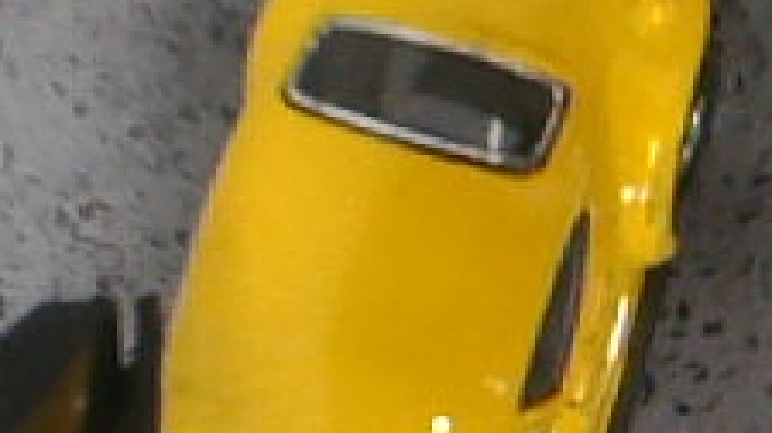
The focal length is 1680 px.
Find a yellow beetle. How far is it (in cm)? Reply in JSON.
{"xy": [434, 231], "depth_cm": 15.3}
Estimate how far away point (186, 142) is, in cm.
20.1
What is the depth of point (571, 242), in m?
0.153
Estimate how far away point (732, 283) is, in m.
0.183
